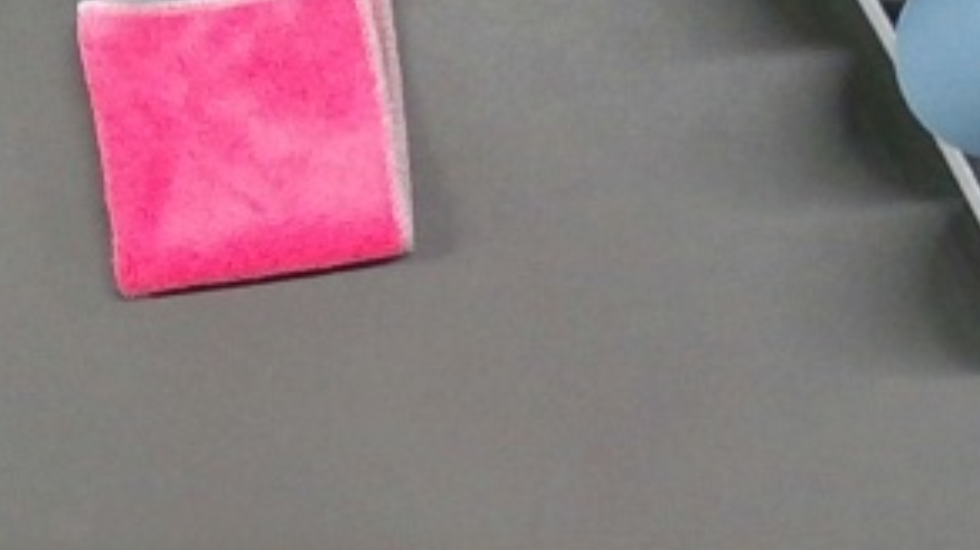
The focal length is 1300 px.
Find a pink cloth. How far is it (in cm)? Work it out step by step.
Location: (243, 95)
Opposite edges: (98, 144), (400, 101)
Size in the image = √((400 - 98)² + (144 - 101)²) = 305 px
Actual size ≈ 12.1 cm
Distance = focal length · actual size / size in the image = 1300 · 12.1 / 305 = 51.6 cm
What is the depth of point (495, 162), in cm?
53.0
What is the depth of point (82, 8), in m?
0.509
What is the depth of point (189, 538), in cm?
56.2
